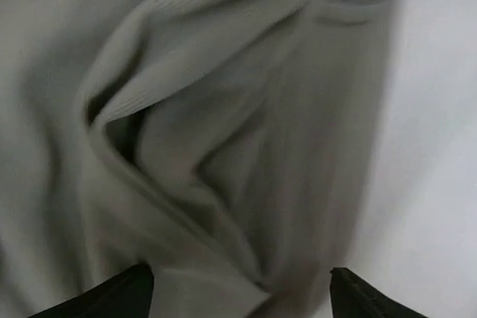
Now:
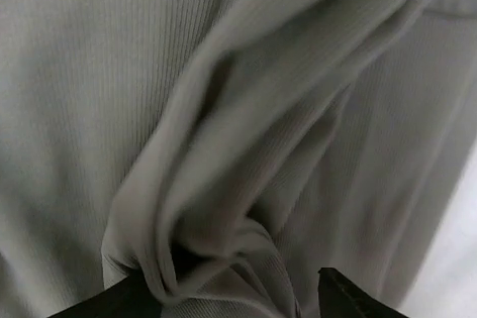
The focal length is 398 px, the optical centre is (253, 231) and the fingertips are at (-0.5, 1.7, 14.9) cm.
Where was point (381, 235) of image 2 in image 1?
[321, 205]
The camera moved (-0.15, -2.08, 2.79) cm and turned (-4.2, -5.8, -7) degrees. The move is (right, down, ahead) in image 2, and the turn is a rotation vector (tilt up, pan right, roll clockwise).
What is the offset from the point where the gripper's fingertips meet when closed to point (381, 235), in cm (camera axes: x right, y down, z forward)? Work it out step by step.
Same point in image 1: (321, 205)
Lens distortion: small
With the camera's turn undone = (321, 205) rotated by (4.2, 5.8, 7) degrees = (368, 186)
Parallax in y = 186 - 235 = -49 px
Pixels from centre = 186 - 231 = -45 px
Depth = (focal length * move down - pixels from centre * move ahead) / parallax = (398 * (-2.08) - (-45) * 2.79) / (-49) = (-827.84 - (-125.55)) / (-49) = -702.29 / (-49) = 14.3 cm
Right of the camera = (x - centre x) * depth / focal length = (381 - 253) * 14.3 / 398 = 4.6 cm
Down from the camera = (y - centre y) * depth / focal length = (235 - 231) * 14.3 / 398 = 0.1 cm
Offset = (right, down, depth) - fingertips = (4.6, 0.1, 14.3) - (-0.5, 1.7, 14.9) = (5.1, -1.6, -0.6) cm
Is that point where the fingertips would close? no
